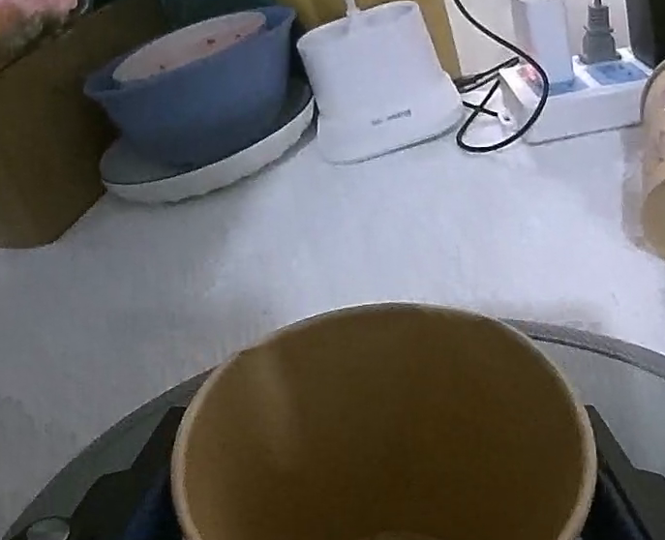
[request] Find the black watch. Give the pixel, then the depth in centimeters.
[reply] This photo doesn't show any black watch.
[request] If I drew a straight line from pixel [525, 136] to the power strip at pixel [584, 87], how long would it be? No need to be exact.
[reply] Just about 5 centimeters.
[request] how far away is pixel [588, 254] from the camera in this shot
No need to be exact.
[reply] 25 centimeters or so.
